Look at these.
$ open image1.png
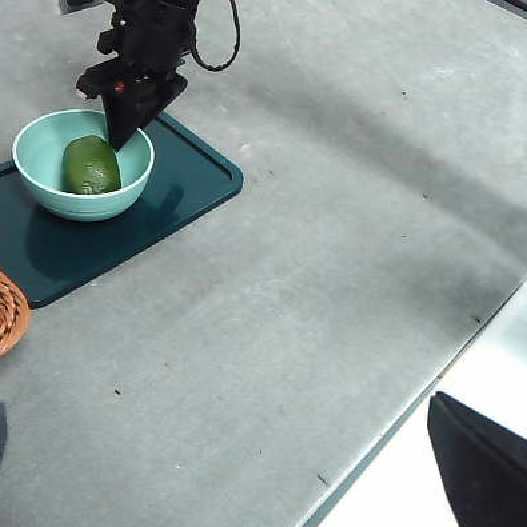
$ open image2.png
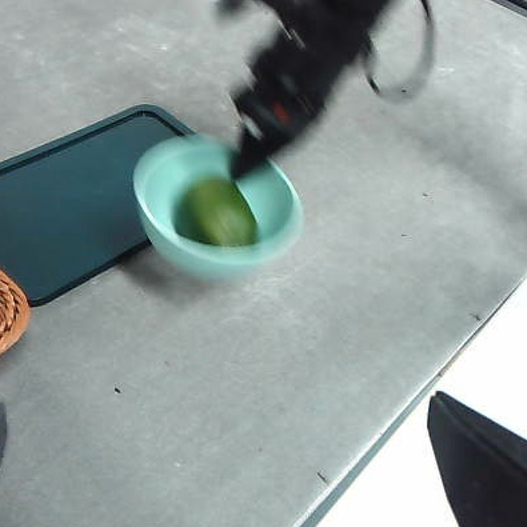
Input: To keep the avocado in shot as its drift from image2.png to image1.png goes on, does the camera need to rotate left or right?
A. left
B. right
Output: A
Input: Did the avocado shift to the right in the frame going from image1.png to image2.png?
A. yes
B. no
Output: A
